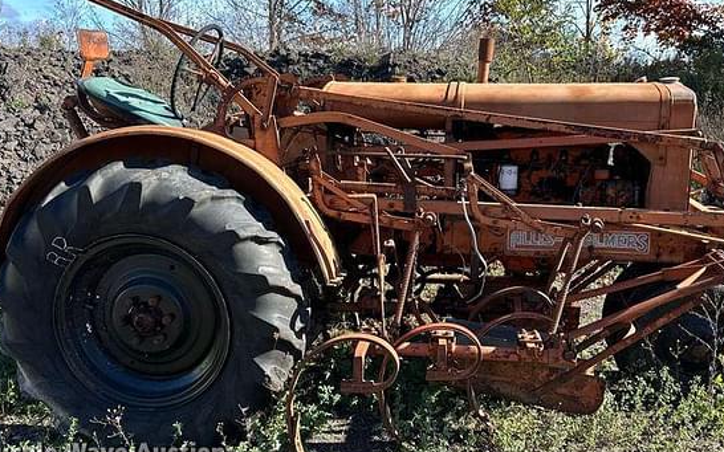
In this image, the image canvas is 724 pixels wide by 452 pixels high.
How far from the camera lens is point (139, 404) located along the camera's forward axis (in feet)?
10.7

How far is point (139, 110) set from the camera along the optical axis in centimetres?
383

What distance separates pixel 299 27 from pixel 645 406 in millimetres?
12781

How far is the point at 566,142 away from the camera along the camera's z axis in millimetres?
3419

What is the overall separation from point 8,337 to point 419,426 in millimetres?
1851

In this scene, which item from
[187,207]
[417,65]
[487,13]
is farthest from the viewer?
[487,13]

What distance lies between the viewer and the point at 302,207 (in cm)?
317

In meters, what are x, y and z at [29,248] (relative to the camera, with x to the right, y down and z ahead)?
(-1.40, 0.10, 3.14)

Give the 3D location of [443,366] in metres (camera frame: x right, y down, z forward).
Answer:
(0.34, 0.59, 3.08)

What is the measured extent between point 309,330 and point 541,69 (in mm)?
9687

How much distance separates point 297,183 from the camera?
12.2 feet

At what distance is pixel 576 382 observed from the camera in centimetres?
314

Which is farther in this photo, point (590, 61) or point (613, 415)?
point (590, 61)

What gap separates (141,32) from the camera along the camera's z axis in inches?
521

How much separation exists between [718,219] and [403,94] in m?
1.62

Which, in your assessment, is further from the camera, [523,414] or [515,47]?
[515,47]

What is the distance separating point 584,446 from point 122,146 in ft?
8.08

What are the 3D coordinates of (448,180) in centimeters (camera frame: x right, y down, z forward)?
(42, -22, 352)

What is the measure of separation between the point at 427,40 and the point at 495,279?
1146cm

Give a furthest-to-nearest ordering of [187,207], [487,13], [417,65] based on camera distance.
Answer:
[487,13], [417,65], [187,207]

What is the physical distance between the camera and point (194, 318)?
127 inches

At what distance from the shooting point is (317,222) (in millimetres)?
3212
